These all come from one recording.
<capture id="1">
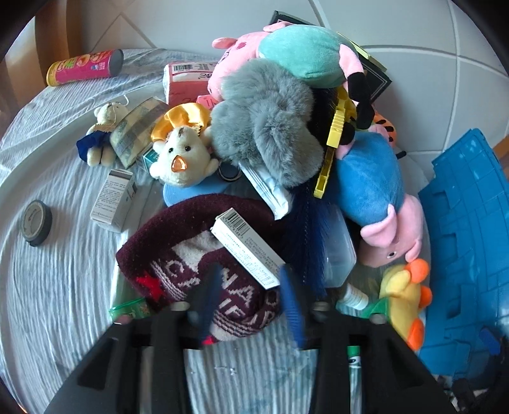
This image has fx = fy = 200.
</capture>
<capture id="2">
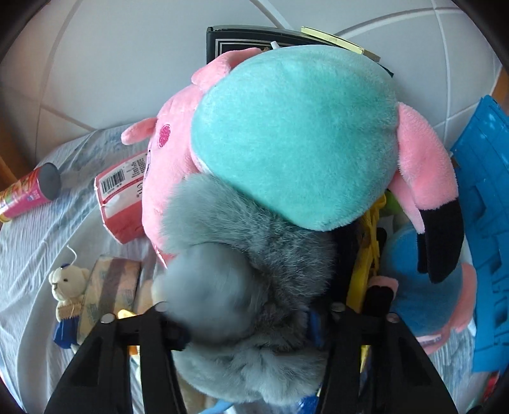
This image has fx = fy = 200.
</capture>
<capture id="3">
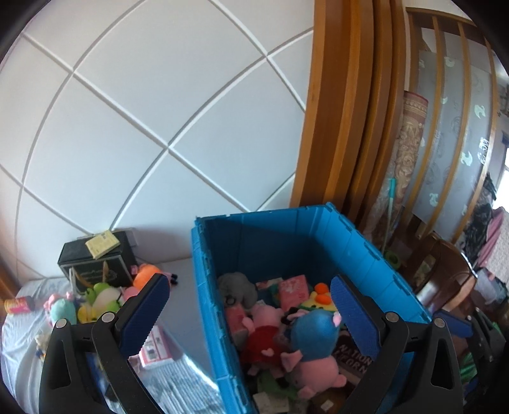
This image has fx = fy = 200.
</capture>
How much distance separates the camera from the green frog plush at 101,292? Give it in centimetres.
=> 44.5 cm.
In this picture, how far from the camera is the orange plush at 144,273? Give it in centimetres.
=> 56.4 cm.
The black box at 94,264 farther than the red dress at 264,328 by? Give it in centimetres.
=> 6.2 cm.
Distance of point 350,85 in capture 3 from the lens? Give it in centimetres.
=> 47.3 cm.
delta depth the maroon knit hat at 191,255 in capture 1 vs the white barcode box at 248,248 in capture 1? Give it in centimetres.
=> 2.4 cm.
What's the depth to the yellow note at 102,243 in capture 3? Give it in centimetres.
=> 49.8 cm.
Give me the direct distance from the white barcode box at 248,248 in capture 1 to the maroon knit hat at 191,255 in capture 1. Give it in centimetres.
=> 5.9 cm.
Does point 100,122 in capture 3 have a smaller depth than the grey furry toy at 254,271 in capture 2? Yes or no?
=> No.
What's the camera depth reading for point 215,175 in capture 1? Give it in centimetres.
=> 18.3 cm.
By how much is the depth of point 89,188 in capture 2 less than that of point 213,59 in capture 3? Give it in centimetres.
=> 18.8 cm.
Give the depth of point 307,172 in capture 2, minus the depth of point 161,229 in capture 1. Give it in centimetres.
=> -10.6 cm.
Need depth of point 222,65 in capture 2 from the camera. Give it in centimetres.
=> 6.7 cm.
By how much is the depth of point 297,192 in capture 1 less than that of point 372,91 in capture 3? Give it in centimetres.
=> 31.4 cm.
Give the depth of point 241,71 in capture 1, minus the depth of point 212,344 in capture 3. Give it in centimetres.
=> -8.3 cm.
